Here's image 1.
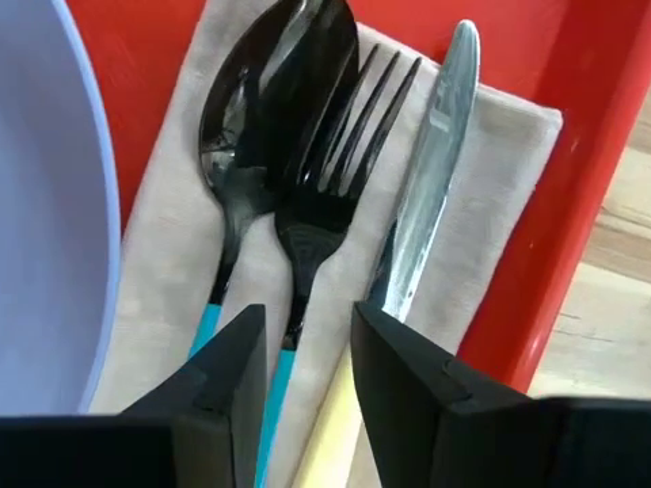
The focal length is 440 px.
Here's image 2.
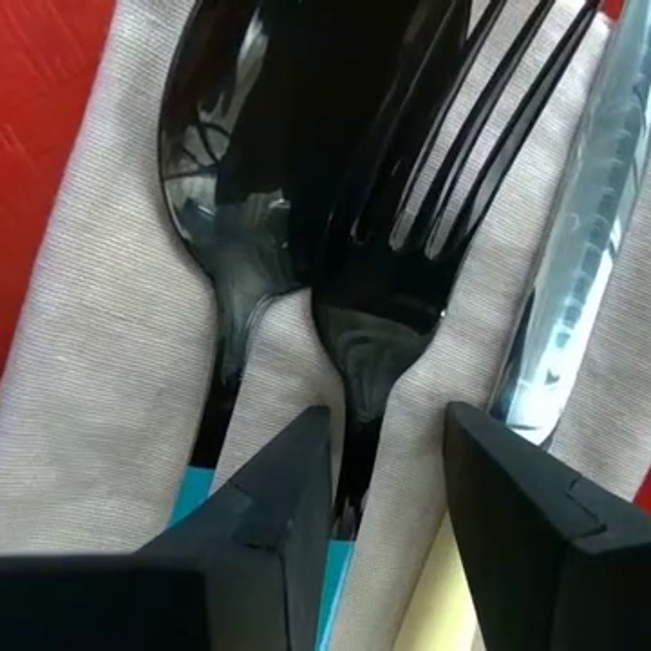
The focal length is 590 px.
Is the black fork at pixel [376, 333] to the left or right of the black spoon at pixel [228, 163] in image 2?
Right

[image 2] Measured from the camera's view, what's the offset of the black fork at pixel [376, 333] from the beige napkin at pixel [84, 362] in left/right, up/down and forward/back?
Right: 4.8 cm, then up: 0.5 cm, then forward: 0.7 cm

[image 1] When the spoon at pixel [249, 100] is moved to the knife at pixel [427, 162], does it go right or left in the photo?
Right

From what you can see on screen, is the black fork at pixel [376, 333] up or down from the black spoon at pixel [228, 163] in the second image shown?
Down

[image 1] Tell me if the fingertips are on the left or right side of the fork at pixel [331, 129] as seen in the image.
Left

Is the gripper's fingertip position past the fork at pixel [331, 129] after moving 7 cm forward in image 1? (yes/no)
Yes

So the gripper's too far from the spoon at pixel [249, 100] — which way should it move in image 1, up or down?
Up

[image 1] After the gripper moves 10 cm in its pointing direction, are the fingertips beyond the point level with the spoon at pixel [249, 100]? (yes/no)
Yes

